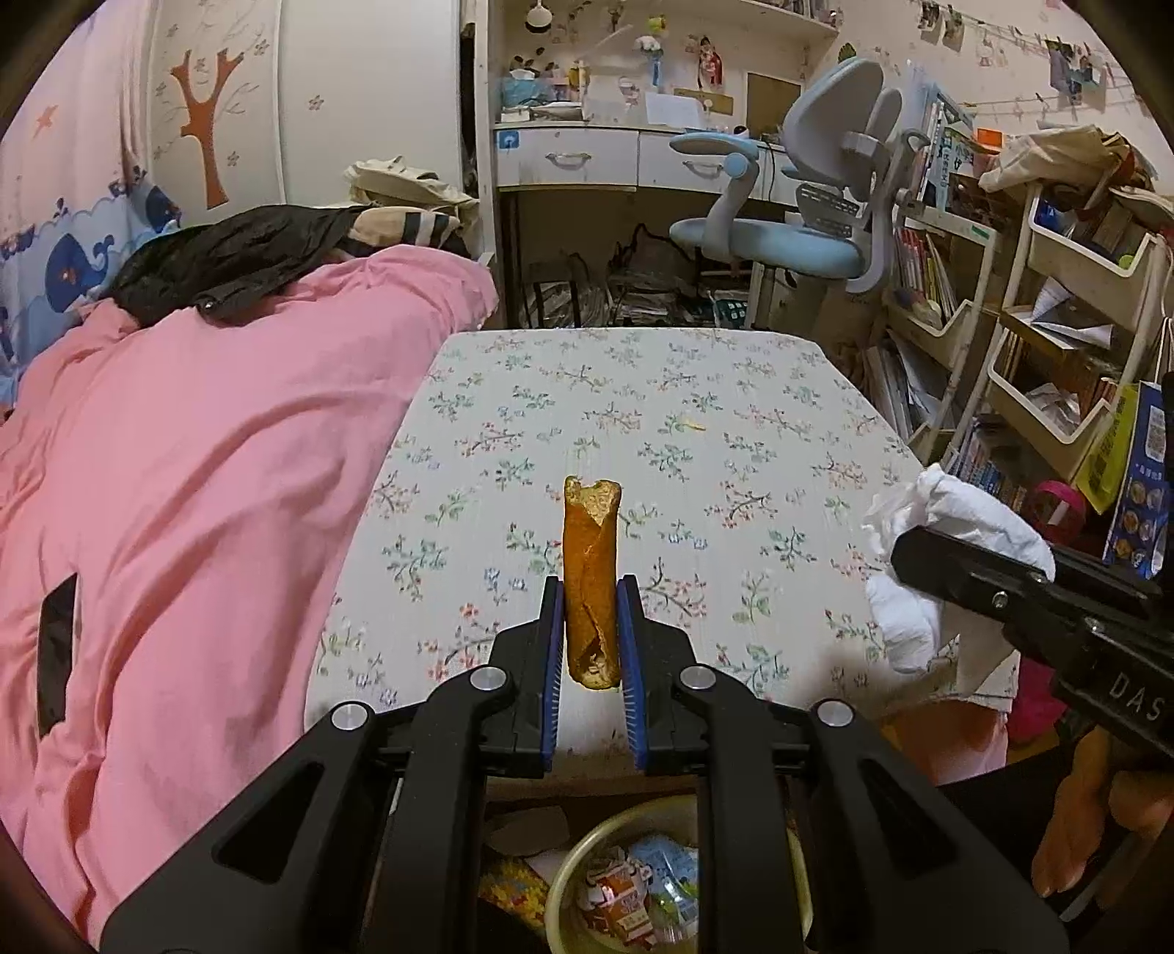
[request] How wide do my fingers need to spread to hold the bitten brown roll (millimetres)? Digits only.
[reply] 14
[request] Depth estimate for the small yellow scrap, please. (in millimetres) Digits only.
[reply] 413
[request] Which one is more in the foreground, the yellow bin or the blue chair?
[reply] yellow bin
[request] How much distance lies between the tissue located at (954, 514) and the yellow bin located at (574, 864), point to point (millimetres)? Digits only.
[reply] 345
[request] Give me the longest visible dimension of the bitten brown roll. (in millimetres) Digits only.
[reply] 59
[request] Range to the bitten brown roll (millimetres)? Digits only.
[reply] 121
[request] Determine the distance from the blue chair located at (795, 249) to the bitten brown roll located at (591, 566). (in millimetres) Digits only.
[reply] 827
